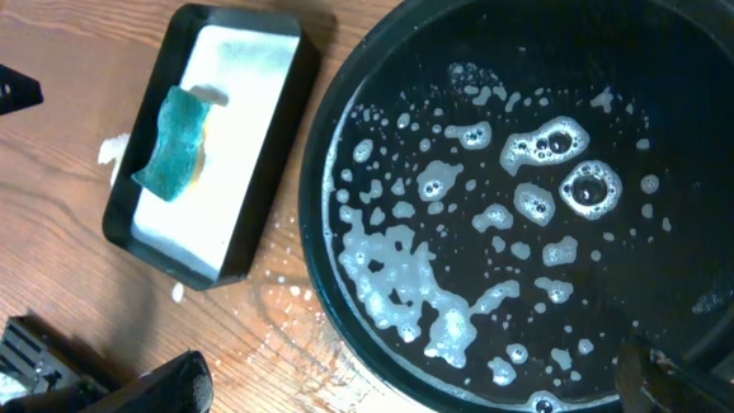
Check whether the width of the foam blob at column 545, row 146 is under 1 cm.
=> no
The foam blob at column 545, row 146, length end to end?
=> 6.3 cm
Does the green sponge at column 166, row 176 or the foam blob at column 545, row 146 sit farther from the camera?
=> the green sponge
